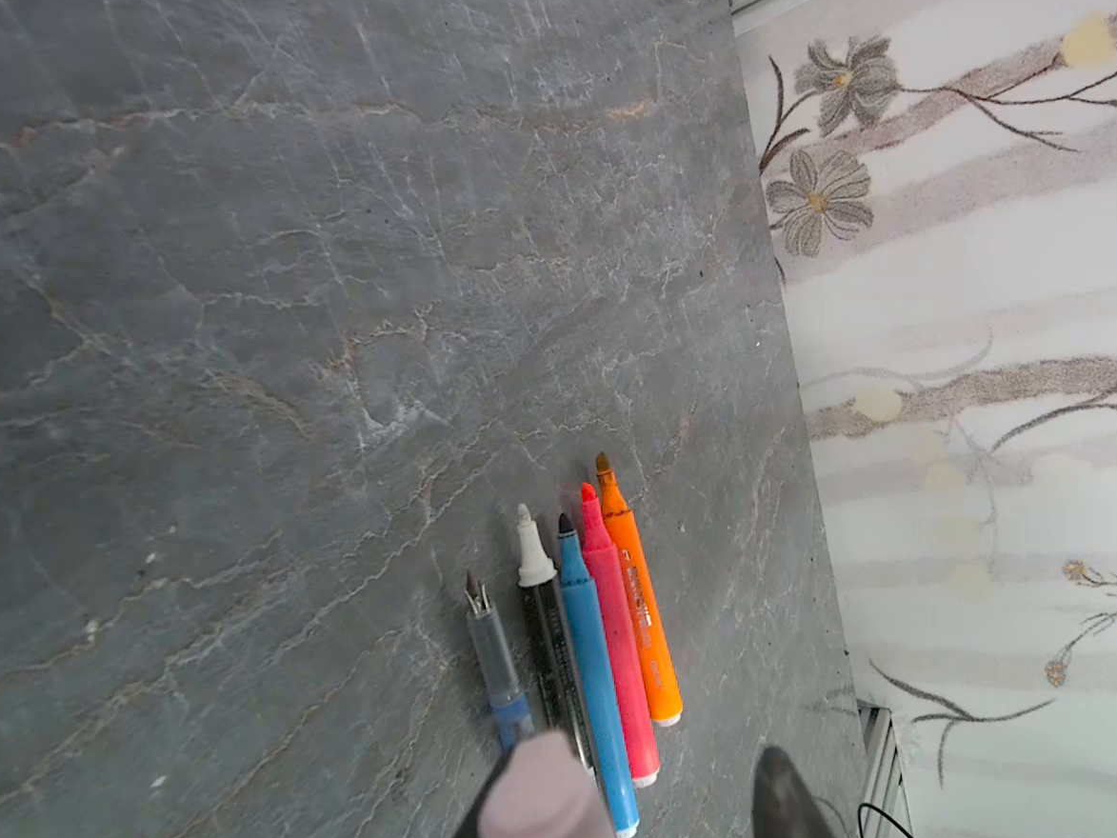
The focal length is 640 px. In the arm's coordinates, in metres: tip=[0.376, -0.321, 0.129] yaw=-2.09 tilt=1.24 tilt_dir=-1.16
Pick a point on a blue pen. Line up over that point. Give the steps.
Blue pen: pixel (574, 578)
Going straight down, the gripper lands at: (233, 742)
Gap right in the picture ~ 0.110 m
Gap up in the picture ~ 0.048 m
Picture right, in the arm's axes = (cos(yaw), sin(yaw)) = (cos(-2.09), sin(-2.09)) = (-0.496, -0.868)
Picture up, in the arm's axes = (-sin(yaw), cos(yaw)) = (0.868, -0.496)
Move = gap right * picture right + gap up * picture up = 0.110 * (-0.496, -0.868) + 0.048 * (0.868, -0.496) = (-0.013, -0.119) m
Goal = tip + move = (0.376, -0.321) + (-0.013, -0.119) = (0.363, -0.440) m
Distance to move = sqrt((-0.013)**2 + (-0.119)**2) = 0.120 m
Already lined up (within 0.02 m)? 0.120 >= 0.02, so no
